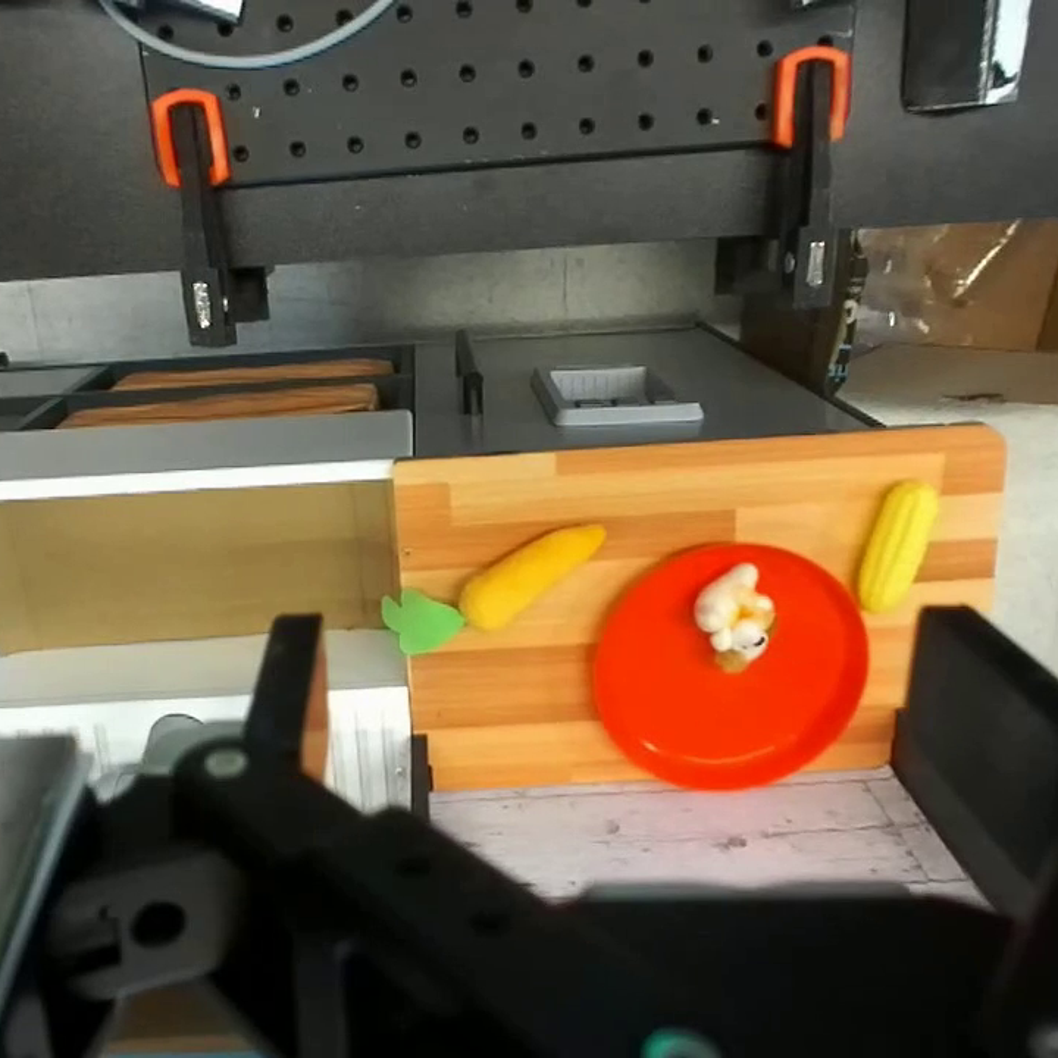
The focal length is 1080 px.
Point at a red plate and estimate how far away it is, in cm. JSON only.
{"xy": [675, 722], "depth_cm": 75.5}
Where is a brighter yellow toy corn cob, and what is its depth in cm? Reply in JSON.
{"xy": [897, 544], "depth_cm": 68.5}
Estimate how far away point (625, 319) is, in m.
1.28
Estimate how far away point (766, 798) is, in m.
0.76
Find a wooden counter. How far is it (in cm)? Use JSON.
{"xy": [515, 748], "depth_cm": 77.4}
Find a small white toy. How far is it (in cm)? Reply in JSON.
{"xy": [732, 613], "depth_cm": 68.0}
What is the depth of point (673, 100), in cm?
65.7
